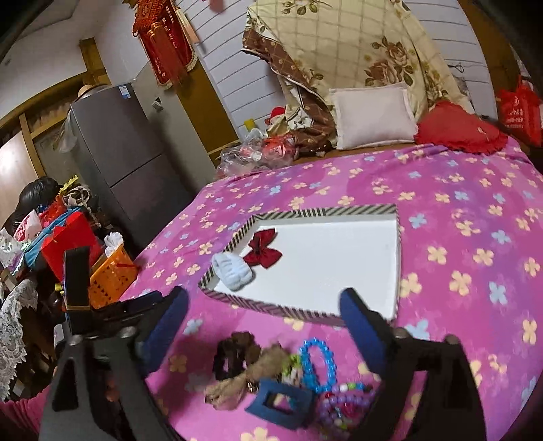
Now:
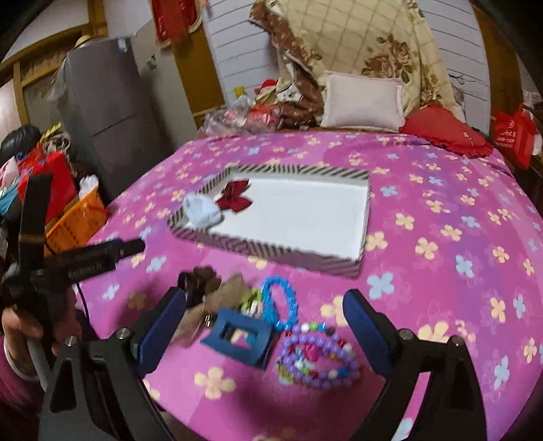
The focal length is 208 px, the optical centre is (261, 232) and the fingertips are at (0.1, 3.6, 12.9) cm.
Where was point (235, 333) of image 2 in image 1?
[277, 396]
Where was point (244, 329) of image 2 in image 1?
[285, 394]
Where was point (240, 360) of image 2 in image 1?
[284, 425]
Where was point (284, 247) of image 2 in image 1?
[319, 312]
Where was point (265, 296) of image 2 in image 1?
[304, 360]
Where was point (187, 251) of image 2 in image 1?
[222, 312]
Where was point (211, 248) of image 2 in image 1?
[246, 310]
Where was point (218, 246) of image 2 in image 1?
[253, 308]
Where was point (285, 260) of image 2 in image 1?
[322, 321]
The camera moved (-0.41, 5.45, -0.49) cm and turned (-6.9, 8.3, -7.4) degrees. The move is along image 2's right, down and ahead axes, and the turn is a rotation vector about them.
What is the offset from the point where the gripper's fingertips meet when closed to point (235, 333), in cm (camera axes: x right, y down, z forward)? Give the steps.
In image 1: (277, 396)
Lens distortion: too large to triangulate
Estimated depth ≈ 21.3 cm
Right of the camera ≈ -2.9 cm
Down from the camera ≈ 11.4 cm
From the fingertips = (right, down, depth) - fingertips = (-2.9, 11.4, 21.3) - (0.1, 3.6, 12.9) = (-3.0, 7.8, 8.4) cm
Would closing now pinch that exact spot? no
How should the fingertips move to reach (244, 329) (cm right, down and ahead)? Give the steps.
In image 1: (285, 394)
Lens distortion: too large to triangulate
Estimated depth ≈ 19.6 cm
Right of the camera ≈ -1.8 cm
Down from the camera ≈ 10.0 cm
From the fingertips = (right, down, depth) - fingertips = (-1.8, 10.0, 19.6) - (0.1, 3.6, 12.9) = (-1.9, 6.4, 6.7) cm
Would closing now pinch that exact spot? no
